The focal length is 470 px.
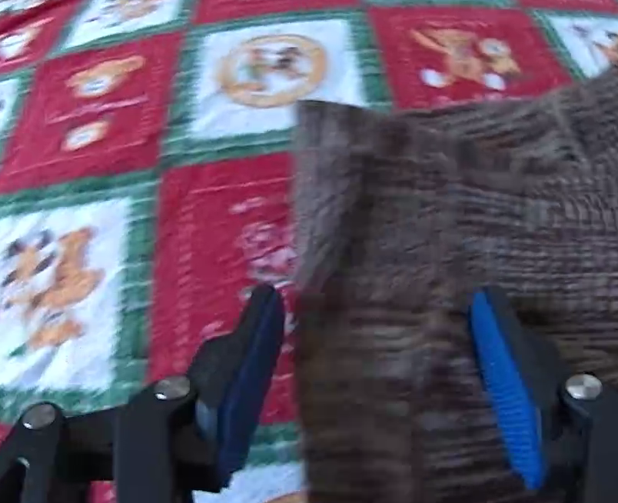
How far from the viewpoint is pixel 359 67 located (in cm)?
20.1

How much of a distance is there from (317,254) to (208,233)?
0.05m

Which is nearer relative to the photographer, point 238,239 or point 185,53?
point 238,239

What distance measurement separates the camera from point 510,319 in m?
0.10

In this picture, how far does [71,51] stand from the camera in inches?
9.27

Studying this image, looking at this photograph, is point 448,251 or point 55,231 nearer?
point 448,251

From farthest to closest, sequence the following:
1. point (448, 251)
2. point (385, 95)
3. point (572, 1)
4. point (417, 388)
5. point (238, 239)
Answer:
1. point (572, 1)
2. point (385, 95)
3. point (238, 239)
4. point (448, 251)
5. point (417, 388)

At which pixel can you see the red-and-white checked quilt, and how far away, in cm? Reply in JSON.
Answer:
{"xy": [64, 131], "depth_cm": 19.8}

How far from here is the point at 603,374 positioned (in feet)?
0.36

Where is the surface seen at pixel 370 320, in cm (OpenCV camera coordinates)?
(1.6, 1.8, 12.0)

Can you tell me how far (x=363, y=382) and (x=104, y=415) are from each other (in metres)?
0.06

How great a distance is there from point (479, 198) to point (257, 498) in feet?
0.37

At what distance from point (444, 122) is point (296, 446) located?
0.415 ft

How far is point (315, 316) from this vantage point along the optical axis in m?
0.12

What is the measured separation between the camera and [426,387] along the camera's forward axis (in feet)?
0.36

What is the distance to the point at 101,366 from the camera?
0.14 m

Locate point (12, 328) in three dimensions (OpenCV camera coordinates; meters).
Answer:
(-0.111, 0.033, 0.149)

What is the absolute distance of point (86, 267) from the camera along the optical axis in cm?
15.9
